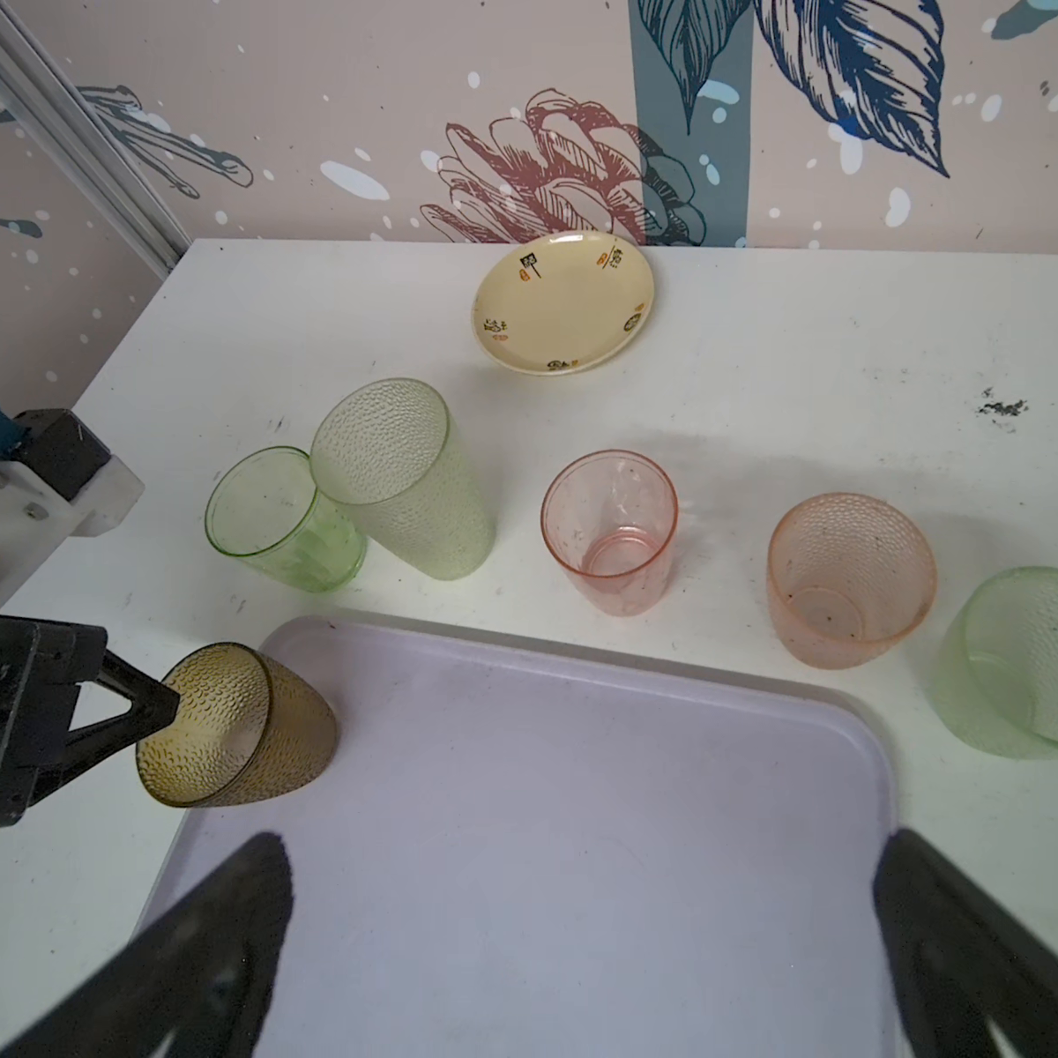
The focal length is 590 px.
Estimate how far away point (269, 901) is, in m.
0.089
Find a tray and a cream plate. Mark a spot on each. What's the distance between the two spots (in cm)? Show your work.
Tray: at (584, 846), depth ≈ 31.2 cm
Cream plate: at (562, 306), depth ≈ 50.1 cm
Difference in the image plane ≈ 33.0 cm
Depth difference = 50.1 − 31.2 = 18.9 cm
Total distance = √(difference in the image plane² + depth difference²) = √(33.0² + 18.9²) = 38.0 cm
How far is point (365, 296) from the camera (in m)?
0.556
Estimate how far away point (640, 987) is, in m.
0.281
